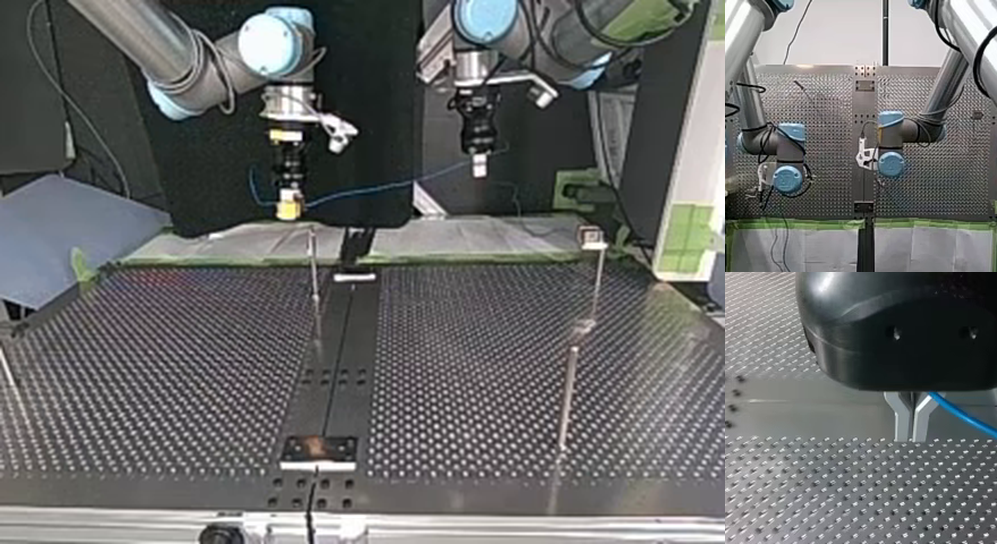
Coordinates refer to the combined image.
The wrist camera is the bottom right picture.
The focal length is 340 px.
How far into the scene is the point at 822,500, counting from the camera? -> Roughly 436 mm from the viewpoint.
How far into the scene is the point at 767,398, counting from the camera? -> Roughly 541 mm from the viewpoint.
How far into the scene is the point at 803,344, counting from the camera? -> Roughly 624 mm from the viewpoint.
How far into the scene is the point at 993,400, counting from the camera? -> Roughly 550 mm from the viewpoint.
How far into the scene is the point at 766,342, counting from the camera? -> Roughly 624 mm from the viewpoint.
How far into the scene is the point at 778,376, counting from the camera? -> Roughly 572 mm from the viewpoint.
